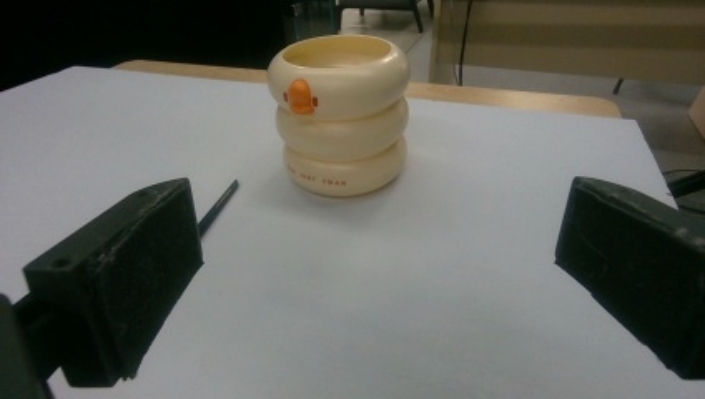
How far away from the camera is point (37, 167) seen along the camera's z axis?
0.352 m

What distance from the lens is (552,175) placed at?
0.934 ft

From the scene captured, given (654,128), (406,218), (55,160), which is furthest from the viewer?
(654,128)

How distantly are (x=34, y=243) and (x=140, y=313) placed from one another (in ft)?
0.916

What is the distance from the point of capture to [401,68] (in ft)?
0.799

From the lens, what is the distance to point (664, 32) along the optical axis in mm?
1182

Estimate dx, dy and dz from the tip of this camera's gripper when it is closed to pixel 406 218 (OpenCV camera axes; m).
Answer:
(0.030, 0.007, 0.146)

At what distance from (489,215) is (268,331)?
0.165 metres

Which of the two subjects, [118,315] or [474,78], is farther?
[474,78]

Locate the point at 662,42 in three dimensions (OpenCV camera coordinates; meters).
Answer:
(1.036, -0.524, 1.199)

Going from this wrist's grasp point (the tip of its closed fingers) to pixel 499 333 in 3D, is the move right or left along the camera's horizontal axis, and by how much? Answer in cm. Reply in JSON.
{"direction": "right", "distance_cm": 6.7}

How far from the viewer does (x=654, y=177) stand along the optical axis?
27.4 cm

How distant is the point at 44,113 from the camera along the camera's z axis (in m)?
0.456

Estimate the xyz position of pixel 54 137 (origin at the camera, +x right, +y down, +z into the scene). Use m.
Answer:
(-0.333, -0.070, 0.401)

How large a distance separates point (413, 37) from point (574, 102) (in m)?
2.888

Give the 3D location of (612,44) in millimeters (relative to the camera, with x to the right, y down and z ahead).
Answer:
(912, -543, 1253)

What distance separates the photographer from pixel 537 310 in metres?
0.193

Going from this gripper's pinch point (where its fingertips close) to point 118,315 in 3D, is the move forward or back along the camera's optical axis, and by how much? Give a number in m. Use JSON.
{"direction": "back", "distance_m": 0.052}

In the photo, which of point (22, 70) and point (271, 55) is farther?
point (271, 55)

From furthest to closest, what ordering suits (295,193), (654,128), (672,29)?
(654,128) > (672,29) > (295,193)

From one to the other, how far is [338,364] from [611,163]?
0.269 meters

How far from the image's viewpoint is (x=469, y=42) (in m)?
1.430

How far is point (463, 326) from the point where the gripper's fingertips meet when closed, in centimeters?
10.9

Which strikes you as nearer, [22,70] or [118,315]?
[118,315]

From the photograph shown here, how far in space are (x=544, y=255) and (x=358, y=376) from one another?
0.136 metres

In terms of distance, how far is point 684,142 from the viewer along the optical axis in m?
1.579

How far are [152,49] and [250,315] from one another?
151.9cm
